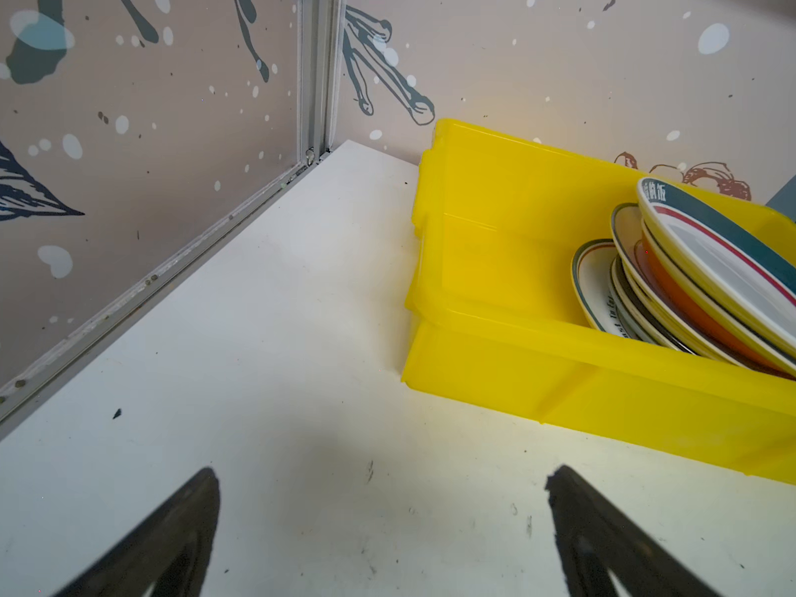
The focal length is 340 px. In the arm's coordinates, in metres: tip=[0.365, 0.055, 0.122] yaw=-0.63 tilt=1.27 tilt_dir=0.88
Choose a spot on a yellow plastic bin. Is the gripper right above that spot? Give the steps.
Yellow plastic bin: pixel (512, 200)
Where the gripper would land: (337, 563)
Offset right in the picture ≈ 0.159 m
Offset up in the picture ≈ 0.294 m
Picture right, in the arm's axes = (cos(yaw), sin(yaw)) = (cos(-0.63), sin(-0.63)) = (0.808, -0.589)
Picture up, in the arm's axes = (-sin(yaw), cos(yaw)) = (0.589, 0.808)
Move = offset right × picture right + offset up × picture up = 0.159 × (0.808, -0.589) + 0.294 × (0.589, 0.808) = (0.302, 0.144) m
Goal = tip + move = (0.365, 0.055) + (0.302, 0.144) = (0.667, 0.199) m
Distance to move = √(0.302² + 0.144²) = 0.335 m
Lined up (within 0.02 m)? 0.335 ≥ 0.02, so no
